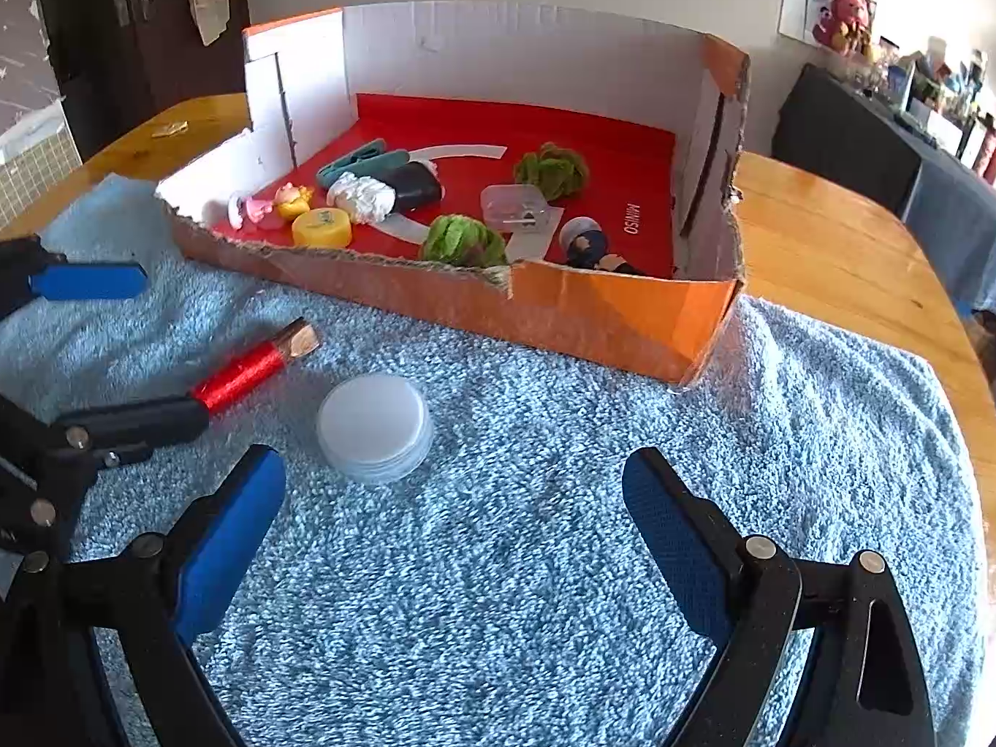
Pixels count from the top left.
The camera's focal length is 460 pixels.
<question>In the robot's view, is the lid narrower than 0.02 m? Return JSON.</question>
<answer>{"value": false}</answer>
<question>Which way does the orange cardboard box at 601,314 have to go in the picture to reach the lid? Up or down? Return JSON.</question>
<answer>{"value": "down"}</answer>
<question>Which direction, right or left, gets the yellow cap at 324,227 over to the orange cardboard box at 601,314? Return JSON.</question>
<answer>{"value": "right"}</answer>
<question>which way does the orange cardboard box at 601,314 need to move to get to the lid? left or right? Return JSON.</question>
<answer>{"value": "left"}</answer>
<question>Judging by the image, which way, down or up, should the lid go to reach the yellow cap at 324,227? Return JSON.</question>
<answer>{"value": "up"}</answer>
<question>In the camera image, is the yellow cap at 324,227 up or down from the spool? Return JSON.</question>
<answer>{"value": "up"}</answer>
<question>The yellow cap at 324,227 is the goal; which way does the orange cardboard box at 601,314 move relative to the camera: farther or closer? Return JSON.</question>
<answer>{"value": "farther"}</answer>
